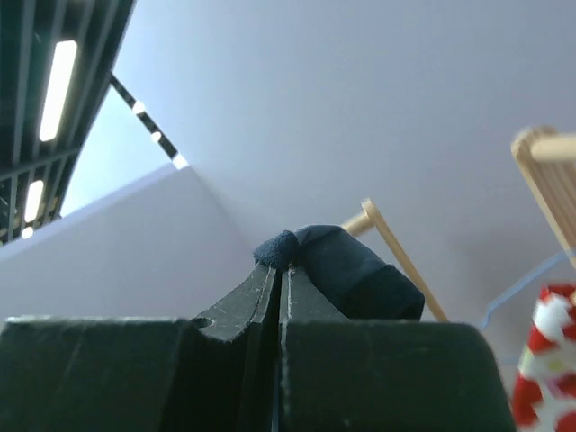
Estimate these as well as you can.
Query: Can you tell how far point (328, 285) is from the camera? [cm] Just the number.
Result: 12.5
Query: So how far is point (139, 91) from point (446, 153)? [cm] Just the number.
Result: 90.1
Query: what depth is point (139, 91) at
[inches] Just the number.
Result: 41.7
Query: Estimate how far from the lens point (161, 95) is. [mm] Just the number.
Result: 1003
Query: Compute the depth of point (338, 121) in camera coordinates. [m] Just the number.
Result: 0.695
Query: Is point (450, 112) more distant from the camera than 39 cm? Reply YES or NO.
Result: YES
